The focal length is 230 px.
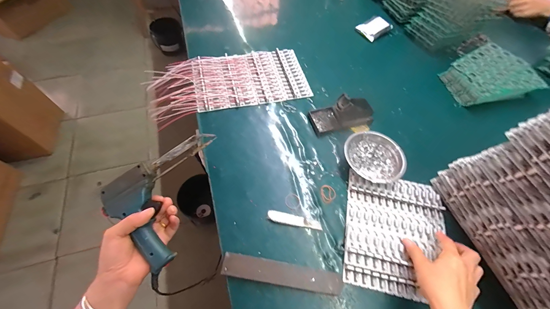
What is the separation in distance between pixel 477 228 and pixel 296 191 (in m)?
0.338

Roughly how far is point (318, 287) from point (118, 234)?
31.6cm

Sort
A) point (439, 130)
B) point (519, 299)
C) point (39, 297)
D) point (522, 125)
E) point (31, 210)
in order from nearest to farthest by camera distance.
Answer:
point (522, 125), point (519, 299), point (439, 130), point (39, 297), point (31, 210)

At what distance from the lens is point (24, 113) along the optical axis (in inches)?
45.34

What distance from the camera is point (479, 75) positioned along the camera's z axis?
60.9 centimetres

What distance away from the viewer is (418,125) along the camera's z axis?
595 mm

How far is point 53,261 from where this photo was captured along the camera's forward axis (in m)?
1.015

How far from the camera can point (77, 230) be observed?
1.099 m

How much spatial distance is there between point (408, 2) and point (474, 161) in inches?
24.55

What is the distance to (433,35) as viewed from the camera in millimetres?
711

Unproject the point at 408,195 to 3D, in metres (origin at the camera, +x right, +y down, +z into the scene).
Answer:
(0.280, 0.086, 0.484)

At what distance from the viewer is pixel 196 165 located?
100.3cm

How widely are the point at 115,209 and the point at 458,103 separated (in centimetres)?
81.8

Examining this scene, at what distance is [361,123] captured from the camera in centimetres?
56.4

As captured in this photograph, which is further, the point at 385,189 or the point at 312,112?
the point at 312,112

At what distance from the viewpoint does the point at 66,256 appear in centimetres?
103.2

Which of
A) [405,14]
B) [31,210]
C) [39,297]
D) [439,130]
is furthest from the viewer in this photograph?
[31,210]

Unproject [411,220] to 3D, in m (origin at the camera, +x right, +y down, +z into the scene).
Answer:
(0.272, 0.132, 0.461)

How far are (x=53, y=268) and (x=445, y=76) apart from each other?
1.641m

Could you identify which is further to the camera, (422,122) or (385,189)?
(422,122)

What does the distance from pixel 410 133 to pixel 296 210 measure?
0.368 metres

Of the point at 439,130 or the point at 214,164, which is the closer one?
the point at 214,164

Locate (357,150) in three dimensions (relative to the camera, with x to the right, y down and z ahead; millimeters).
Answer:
(188, -8, 528)
